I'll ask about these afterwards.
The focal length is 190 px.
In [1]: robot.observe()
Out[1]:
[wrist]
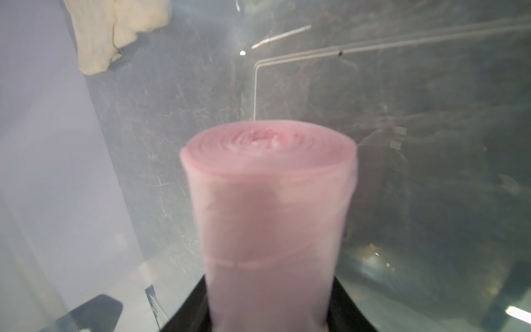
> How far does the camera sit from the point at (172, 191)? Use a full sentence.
The camera is separated from the point at (172, 191) by 18.6 centimetres.
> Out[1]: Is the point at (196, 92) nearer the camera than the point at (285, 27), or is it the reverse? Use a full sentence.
Of the two, the point at (196, 92) and the point at (285, 27), the one nearest the camera is the point at (285, 27).
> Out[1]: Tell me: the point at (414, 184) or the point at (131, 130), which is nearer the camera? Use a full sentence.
When the point at (414, 184) and the point at (131, 130) are compared by distance to the camera, the closer is the point at (414, 184).
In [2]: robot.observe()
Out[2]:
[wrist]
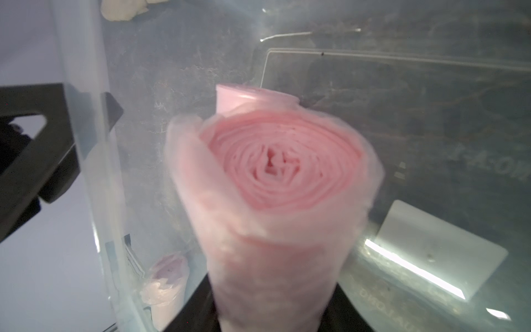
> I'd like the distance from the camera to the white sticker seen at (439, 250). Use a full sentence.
From the lens, the white sticker seen at (439, 250) is about 8.7 centimetres away.
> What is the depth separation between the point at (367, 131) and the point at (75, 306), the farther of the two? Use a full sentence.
How much farther the point at (75, 306) is than the point at (367, 131) from the camera: 41.2 centimetres.
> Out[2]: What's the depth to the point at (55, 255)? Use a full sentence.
Seen from the camera, the point at (55, 255) lies at a depth of 43.0 centimetres.
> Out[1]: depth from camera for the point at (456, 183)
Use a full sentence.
Relative to the camera, the point at (456, 183) sits at a depth of 5.5 centimetres.
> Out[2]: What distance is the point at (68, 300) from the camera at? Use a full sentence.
The depth of the point at (68, 300) is 49.2 centimetres.
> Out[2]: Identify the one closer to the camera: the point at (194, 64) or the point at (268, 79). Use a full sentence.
Of the point at (268, 79) and the point at (194, 64), the one nearer the lens is the point at (268, 79).
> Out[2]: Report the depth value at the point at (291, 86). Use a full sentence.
From the look of it, the point at (291, 86) is 11.8 centimetres from the camera.
